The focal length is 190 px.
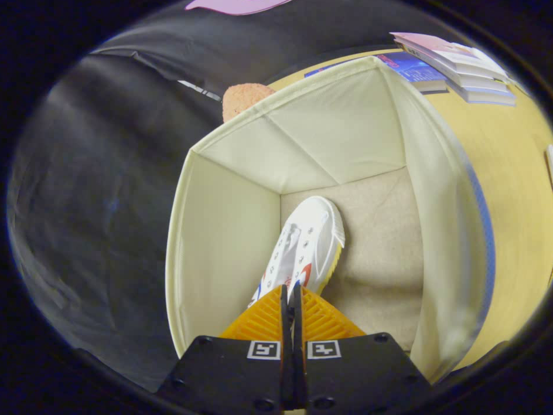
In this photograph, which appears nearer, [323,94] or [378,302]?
[323,94]

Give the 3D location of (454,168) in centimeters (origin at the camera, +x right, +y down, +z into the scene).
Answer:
(8.8, -2.5, 6.4)

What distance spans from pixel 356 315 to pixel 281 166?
0.719 ft

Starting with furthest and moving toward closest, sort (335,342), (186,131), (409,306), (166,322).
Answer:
1. (186,131)
2. (166,322)
3. (409,306)
4. (335,342)

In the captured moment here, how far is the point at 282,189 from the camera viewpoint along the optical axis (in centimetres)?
25.7

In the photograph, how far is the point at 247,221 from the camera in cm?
21.5

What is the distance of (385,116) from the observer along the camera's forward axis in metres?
0.12

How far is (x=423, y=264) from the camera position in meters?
0.15

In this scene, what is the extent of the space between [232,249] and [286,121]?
0.14 meters

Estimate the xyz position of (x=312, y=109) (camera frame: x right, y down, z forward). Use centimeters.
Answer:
(2.4, -8.0, 11.8)

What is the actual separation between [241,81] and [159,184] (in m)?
0.51

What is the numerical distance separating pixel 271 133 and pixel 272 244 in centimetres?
15.6

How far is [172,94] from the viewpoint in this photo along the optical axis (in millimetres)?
488

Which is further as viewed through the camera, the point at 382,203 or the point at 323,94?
the point at 382,203

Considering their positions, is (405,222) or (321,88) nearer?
(321,88)

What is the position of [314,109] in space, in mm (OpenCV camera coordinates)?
(25, -80, 119)

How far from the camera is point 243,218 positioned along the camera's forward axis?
21.1 centimetres

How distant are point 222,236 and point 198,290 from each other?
0.06 m

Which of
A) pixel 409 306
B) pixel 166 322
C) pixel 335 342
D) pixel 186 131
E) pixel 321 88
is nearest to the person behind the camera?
pixel 335 342

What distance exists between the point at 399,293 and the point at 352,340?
151 millimetres

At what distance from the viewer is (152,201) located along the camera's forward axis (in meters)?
0.46

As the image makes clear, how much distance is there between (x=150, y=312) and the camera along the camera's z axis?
382mm

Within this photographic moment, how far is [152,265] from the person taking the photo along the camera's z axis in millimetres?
431
